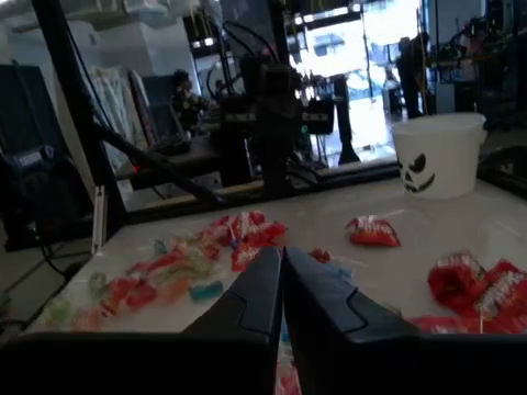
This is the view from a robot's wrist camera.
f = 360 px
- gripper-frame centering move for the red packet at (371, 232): right: 6.2 inches / down: 6.3 inches
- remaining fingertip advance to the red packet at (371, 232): 13.8 inches
